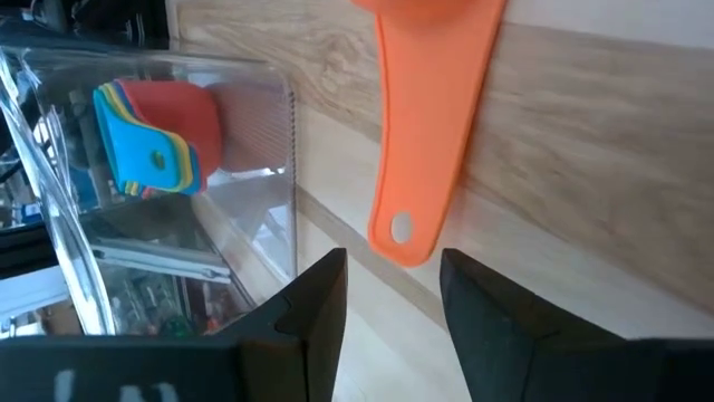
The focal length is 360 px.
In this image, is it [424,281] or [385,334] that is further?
[385,334]

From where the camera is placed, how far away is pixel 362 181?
0.15 meters

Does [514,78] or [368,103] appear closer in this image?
[514,78]

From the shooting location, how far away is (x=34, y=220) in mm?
335

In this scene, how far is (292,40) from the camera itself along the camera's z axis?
16.6cm

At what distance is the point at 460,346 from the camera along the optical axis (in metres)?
0.09

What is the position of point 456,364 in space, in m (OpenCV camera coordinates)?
(0.036, 0.060, 0.134)

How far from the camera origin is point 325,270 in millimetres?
88

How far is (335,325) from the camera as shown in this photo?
0.274 feet

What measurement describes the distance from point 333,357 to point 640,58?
89 mm

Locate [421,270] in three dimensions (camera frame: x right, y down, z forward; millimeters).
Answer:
(22, 26, 136)

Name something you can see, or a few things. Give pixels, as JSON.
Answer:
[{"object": "clear basket", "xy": [167, 212]}]

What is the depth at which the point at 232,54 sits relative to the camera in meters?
0.22

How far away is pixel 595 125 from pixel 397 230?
0.07 meters

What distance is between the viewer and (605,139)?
7.8 centimetres

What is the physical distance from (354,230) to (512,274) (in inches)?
3.00

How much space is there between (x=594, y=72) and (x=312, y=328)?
3.08 inches

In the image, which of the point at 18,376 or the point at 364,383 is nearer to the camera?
the point at 18,376
